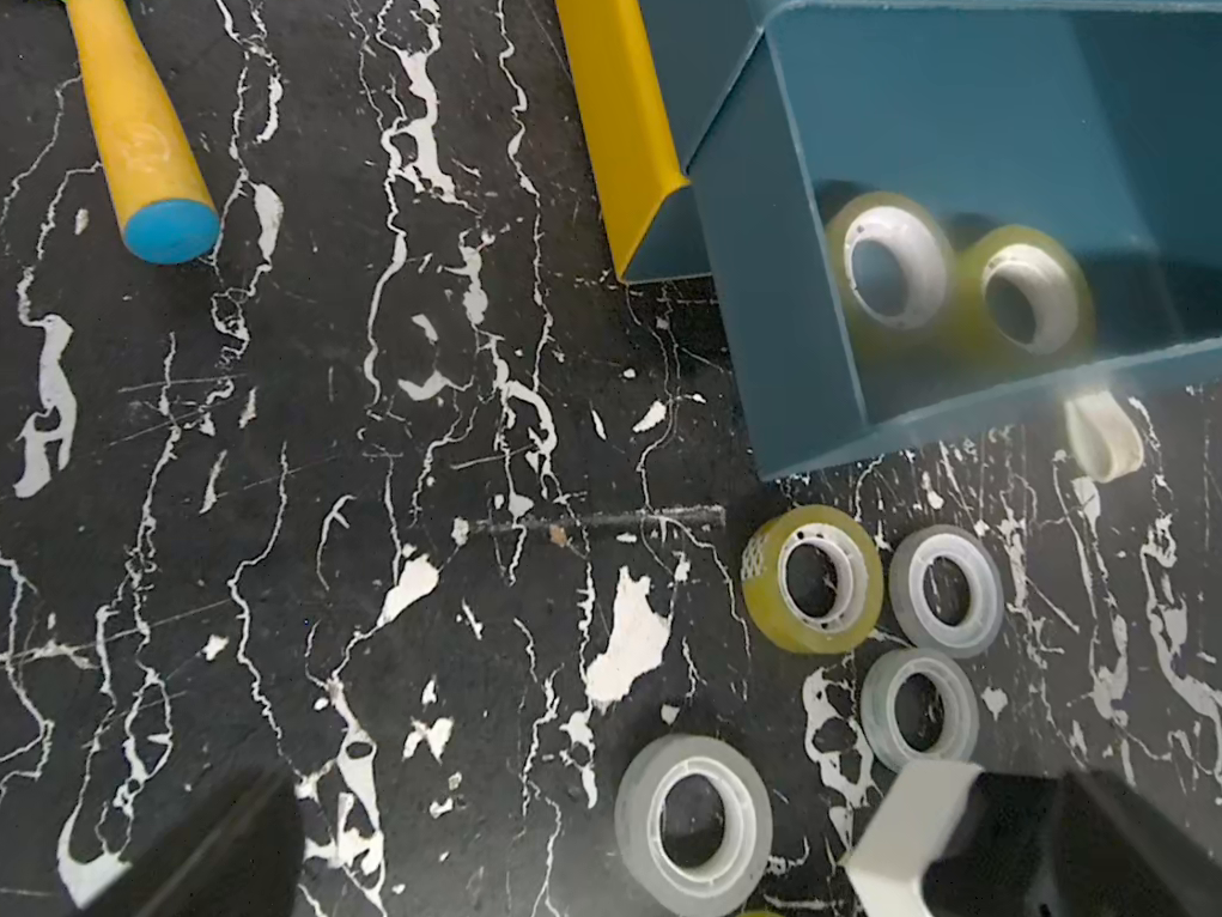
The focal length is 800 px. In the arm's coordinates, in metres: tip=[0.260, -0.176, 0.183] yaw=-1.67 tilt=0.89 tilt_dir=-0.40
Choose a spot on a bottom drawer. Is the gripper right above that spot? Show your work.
Bottom drawer: at (1102, 129)
Where the gripper would land: (491, 740)
Offset right in the picture ≈ 0.203 m
Offset up in the picture ≈ 0.199 m
Picture right, in the arm's axes = (cos(yaw), sin(yaw)) = (cos(-1.67), sin(-1.67)) = (-0.099, -0.995)
Picture up, in the arm's axes = (-sin(yaw), cos(yaw)) = (0.995, -0.099)
Move = offset right × picture right + offset up × picture up = 0.203 × (-0.099, -0.995) + 0.199 × (0.995, -0.099) = (0.178, -0.222) m
Goal = tip + move = (0.260, -0.176) + (0.178, -0.222) = (0.438, -0.398) m
Distance to move = √(0.178² + (-0.222)²) = 0.285 m
Lined up (within 0.02 m)? 0.285 ≥ 0.02, so no
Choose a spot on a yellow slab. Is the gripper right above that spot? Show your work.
Yellow slab: at (624, 115)
Where the gripper would land: (491, 740)
Offset right in the picture ≈ 0.022 m
Offset up in the picture ≈ 0.179 m
Picture right, in the arm's axes = (cos(yaw), sin(yaw)) = (cos(-1.67), sin(-1.67)) = (-0.099, -0.995)
Picture up, in the arm's axes = (-sin(yaw), cos(yaw)) = (0.995, -0.099)
Move = offset right × picture right + offset up × picture up = 0.022 × (-0.099, -0.995) + 0.179 × (0.995, -0.099) = (0.176, -0.040) m
Goal = tip + move = (0.260, -0.176) + (0.176, -0.040) = (0.436, -0.216) m
Distance to move = √(0.176² + (-0.040)²) = 0.180 m
Lined up (within 0.02 m)? 0.180 ≥ 0.02, so no
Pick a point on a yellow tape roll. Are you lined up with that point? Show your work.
Yellow tape roll: at (822, 529)
Where the gripper would land: (491, 740)
Offset right in the picture ≈ 0.111 m
Offset up in the picture ≈ 0.063 m
Picture right, in the arm's axes = (cos(yaw), sin(yaw)) = (cos(-1.67), sin(-1.67)) = (-0.099, -0.995)
Picture up, in the arm's axes = (-sin(yaw), cos(yaw)) = (0.995, -0.099)
Move = offset right × picture right + offset up × picture up = 0.111 × (-0.099, -0.995) + 0.063 × (0.995, -0.099) = (0.052, -0.117) m
Goal = tip + move = (0.260, -0.176) + (0.052, -0.117) = (0.312, -0.293) m
Distance to move = √(0.052² + (-0.117)²) = 0.128 m
Lined up (within 0.02 m)? 0.128 ≥ 0.02, so no
